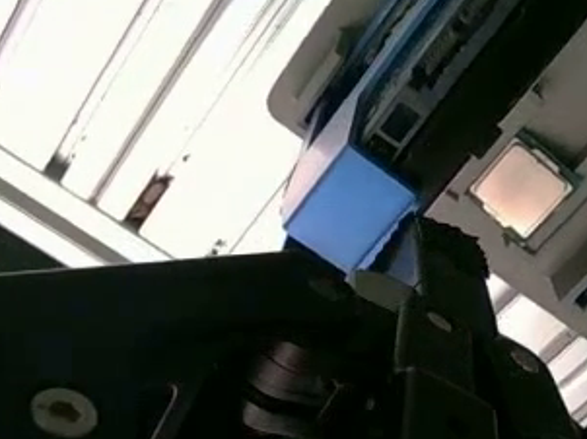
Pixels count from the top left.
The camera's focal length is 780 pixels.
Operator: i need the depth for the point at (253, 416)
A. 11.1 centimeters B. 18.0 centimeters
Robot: A
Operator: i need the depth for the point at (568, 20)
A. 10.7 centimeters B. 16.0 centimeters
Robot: B
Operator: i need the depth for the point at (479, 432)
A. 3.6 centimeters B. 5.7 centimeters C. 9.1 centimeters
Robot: C
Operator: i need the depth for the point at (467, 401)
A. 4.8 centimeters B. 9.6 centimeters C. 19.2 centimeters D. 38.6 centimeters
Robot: B
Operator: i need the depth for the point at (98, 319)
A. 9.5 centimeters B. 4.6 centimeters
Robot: A
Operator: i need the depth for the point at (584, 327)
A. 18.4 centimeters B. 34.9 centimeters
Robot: B
